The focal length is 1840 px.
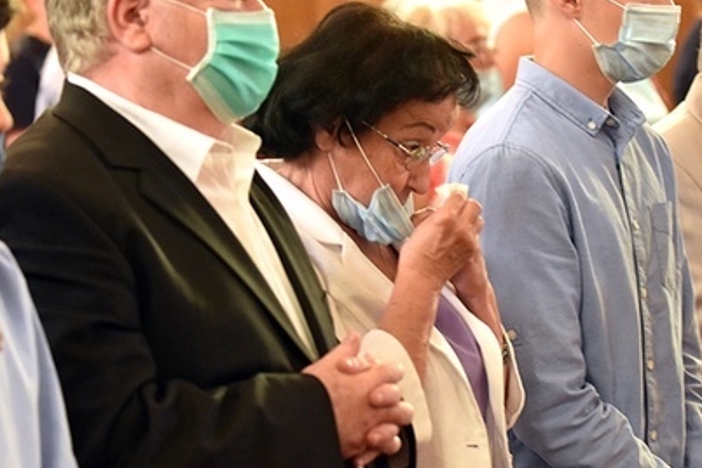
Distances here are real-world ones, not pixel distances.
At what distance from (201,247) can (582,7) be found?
42.7 inches

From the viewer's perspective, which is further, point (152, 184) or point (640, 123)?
point (640, 123)

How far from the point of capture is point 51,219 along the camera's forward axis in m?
2.19

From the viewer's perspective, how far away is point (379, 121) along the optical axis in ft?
8.75

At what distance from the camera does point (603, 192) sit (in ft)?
9.77

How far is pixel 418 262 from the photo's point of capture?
2.50m

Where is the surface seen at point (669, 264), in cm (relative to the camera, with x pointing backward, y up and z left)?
(-303, -5, -53)

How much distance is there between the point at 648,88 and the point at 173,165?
129 inches

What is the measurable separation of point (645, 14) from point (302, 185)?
2.39 feet

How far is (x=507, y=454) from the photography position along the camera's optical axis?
2.75 metres

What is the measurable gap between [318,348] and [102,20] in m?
0.51

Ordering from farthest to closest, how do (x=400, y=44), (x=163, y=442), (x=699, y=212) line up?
(x=699, y=212) > (x=400, y=44) > (x=163, y=442)

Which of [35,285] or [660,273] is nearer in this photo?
[35,285]

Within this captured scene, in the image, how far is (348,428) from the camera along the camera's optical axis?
88.7 inches

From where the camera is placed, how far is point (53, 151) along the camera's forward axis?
226 cm

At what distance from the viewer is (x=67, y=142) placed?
2.28 metres

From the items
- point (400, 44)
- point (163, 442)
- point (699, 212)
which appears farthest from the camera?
point (699, 212)

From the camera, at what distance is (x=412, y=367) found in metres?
2.47

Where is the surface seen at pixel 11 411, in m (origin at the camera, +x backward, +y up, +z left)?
(-1.95, -0.19, 0.36)

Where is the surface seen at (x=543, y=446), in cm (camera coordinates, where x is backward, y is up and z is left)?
(-289, -33, -30)

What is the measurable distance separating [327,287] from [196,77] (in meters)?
0.44

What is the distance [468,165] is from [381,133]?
0.36 meters

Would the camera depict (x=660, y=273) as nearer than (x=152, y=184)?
No
